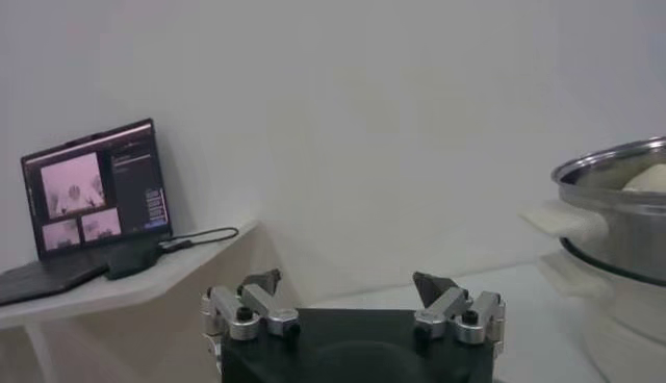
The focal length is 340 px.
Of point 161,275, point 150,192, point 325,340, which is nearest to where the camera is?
point 325,340

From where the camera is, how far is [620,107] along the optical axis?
1.911 ft

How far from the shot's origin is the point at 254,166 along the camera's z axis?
70.8cm

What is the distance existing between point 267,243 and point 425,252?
32.5cm

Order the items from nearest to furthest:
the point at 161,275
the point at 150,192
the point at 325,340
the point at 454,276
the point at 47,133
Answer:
the point at 325,340 → the point at 161,275 → the point at 454,276 → the point at 150,192 → the point at 47,133

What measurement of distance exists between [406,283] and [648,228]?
1.529ft

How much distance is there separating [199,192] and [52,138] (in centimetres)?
38.1

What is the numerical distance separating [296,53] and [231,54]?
0.438 ft

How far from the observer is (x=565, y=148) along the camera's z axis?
608 mm

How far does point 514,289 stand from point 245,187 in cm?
54.0

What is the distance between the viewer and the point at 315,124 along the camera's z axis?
0.675 meters

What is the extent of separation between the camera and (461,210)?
654 millimetres

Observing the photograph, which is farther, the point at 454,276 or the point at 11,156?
the point at 11,156

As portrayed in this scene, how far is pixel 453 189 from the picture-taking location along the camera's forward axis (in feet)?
2.137

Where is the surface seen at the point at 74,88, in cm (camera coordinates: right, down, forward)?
(-57.9, -23.1, 75.3)

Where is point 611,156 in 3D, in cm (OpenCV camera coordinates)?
(34.0, -4.5, 41.6)

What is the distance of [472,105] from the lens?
0.623 metres

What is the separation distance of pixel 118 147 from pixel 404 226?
62.6 cm

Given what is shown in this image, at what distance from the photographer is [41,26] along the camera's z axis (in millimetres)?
743

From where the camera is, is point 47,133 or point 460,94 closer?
point 460,94

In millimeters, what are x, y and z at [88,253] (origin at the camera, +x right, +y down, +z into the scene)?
(-506, 124, 698)

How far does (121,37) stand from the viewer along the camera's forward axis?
2.351 ft

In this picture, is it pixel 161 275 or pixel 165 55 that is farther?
pixel 165 55
